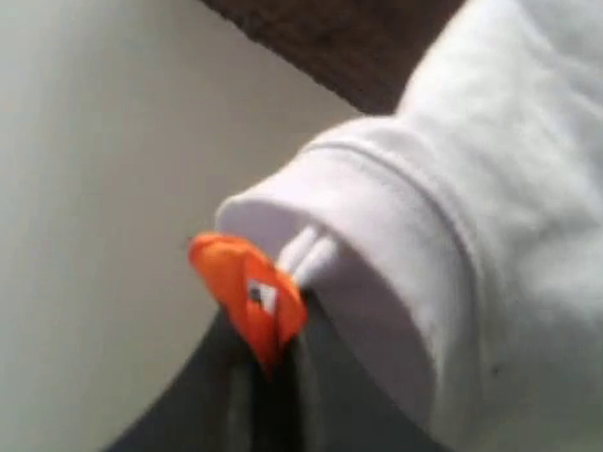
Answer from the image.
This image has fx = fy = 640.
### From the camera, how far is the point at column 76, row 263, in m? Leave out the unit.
0.586

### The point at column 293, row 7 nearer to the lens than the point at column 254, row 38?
yep

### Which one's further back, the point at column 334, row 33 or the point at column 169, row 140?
point at column 169, row 140

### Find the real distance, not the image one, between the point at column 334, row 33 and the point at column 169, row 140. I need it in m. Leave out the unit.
0.230

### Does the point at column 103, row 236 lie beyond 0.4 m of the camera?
yep

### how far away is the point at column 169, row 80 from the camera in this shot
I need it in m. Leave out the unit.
0.586

